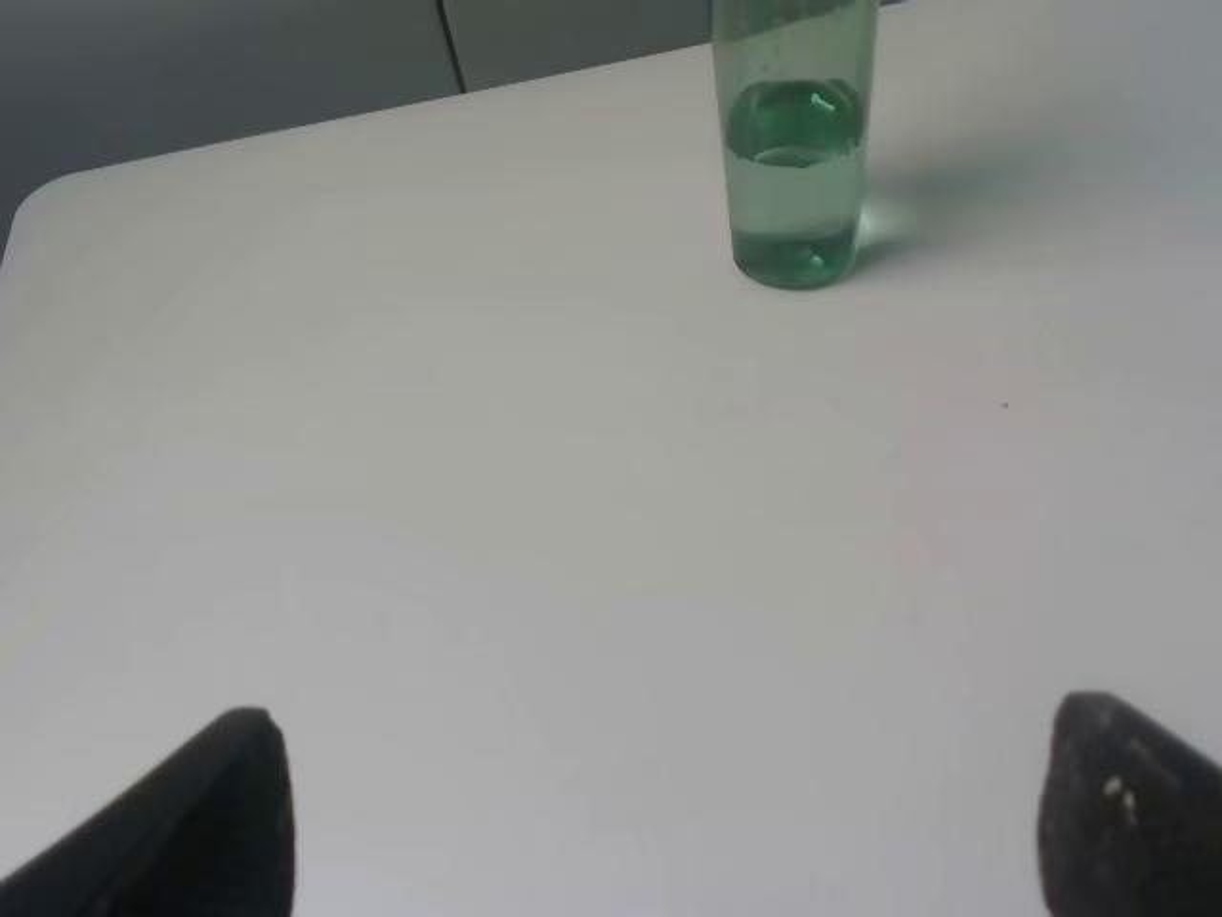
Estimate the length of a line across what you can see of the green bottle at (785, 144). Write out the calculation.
Real size ~ 5.6 cm
Edges: (724, 144), (863, 144)
Size in pixels = 863 - 724 = 139 px
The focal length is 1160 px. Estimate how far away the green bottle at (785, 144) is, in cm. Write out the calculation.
Distance from the camera = focal length * real size / size in pixels = 1160 * 5.6 / 139 = 46.7 cm
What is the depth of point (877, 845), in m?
0.356
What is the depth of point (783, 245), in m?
0.507
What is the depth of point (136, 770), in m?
0.405
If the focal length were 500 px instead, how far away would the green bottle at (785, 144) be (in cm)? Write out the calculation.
Distance from the camera = focal length * real size / size in pixels = 500 * 5.6 / 139 = 20.1 cm
